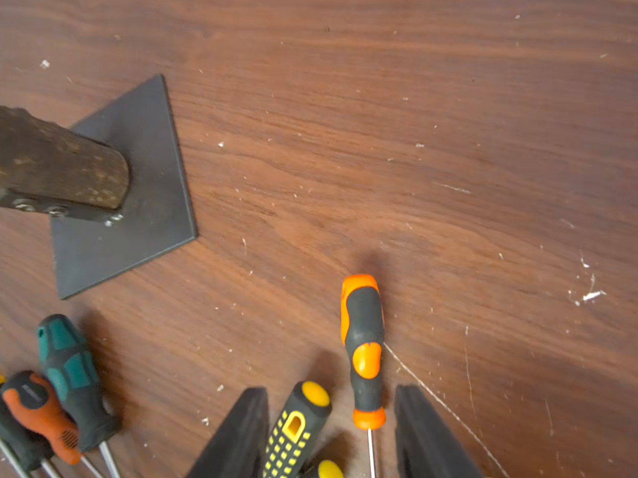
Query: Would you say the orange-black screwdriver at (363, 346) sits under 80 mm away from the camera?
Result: No
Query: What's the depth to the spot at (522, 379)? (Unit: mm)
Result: Roughly 189 mm
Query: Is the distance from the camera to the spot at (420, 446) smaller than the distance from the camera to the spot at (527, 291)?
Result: Yes
